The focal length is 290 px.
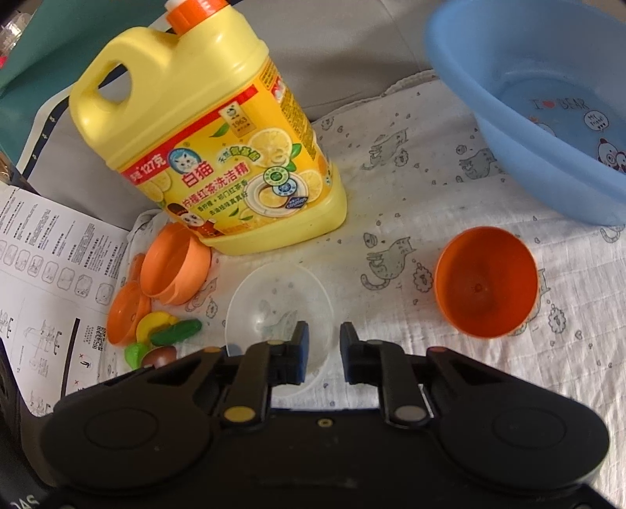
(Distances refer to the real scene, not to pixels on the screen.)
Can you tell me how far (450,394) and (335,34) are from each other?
0.312 metres

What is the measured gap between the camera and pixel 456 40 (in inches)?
6.63

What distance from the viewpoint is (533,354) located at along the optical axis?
14.4 centimetres

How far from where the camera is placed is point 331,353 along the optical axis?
20.3 cm

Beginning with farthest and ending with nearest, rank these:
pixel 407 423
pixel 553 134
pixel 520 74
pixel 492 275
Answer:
1. pixel 520 74
2. pixel 553 134
3. pixel 492 275
4. pixel 407 423

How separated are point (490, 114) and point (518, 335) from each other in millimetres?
136

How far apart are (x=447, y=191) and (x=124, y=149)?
0.816ft

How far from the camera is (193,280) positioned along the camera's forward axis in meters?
0.277

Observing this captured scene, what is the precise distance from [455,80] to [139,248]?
45.0cm

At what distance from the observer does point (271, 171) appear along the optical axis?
187mm

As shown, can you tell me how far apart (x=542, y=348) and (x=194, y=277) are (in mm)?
308

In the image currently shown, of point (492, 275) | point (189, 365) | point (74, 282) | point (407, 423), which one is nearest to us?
point (407, 423)

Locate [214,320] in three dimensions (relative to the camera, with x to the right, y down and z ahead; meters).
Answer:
(-0.105, 0.059, 0.261)

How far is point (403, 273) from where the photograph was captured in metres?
0.205

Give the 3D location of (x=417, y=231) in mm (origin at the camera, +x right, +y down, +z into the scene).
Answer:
(71, -21, 214)

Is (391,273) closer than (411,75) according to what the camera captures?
Yes

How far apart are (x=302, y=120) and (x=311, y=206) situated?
0.067 m

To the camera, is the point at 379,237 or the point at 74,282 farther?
the point at 74,282

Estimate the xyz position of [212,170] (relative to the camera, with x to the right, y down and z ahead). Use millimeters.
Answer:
(-75, -60, 180)

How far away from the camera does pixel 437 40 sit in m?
0.152

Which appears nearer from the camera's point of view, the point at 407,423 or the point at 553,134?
the point at 407,423

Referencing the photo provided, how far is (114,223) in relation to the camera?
0.490 meters

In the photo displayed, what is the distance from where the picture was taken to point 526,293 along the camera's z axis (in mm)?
141
